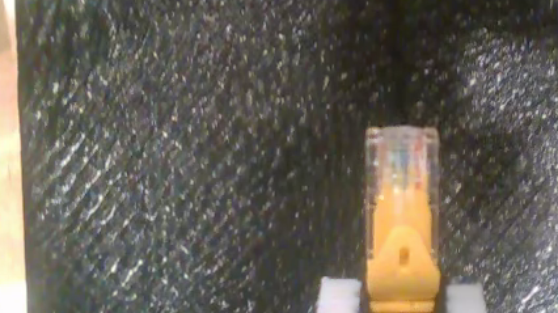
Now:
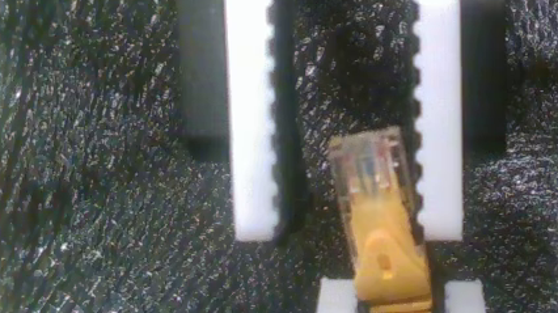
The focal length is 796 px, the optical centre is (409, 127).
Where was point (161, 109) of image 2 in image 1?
out of view
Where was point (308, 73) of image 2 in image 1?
out of view
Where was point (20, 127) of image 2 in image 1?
out of view
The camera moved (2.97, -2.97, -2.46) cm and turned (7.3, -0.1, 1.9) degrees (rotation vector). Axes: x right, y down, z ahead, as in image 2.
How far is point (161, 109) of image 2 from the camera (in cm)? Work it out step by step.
Same point in image 1: out of view, so can't triangulate
Depth ~ 42.2 cm
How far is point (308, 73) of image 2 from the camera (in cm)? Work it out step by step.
Same point in image 1: out of view, so can't triangulate
Depth ~ 41.6 cm
